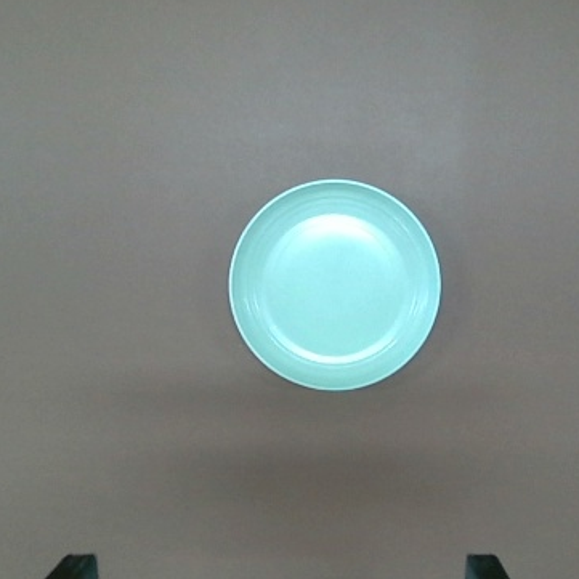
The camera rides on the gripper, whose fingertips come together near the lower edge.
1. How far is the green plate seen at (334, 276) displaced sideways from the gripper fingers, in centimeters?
2.1 centimeters right, more or less.
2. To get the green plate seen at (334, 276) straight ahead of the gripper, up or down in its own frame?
It's up.
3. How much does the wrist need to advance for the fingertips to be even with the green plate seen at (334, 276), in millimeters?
Roughly 442 millimeters.
